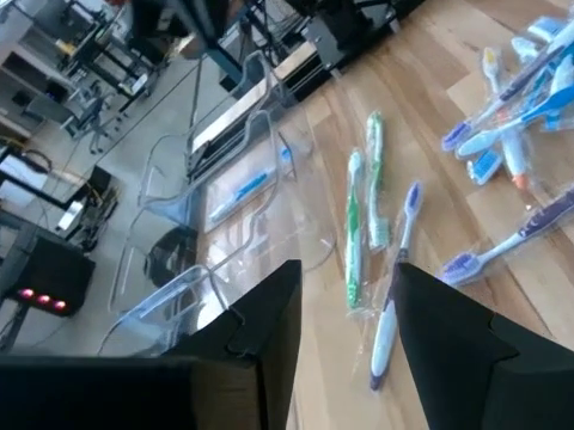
gripper lateral delta to the green-bristled toothbrush @ [378, 222] (mm; positive means right): +49
fingertip approach distance the green-bristled toothbrush @ [378, 222] (mm): 254
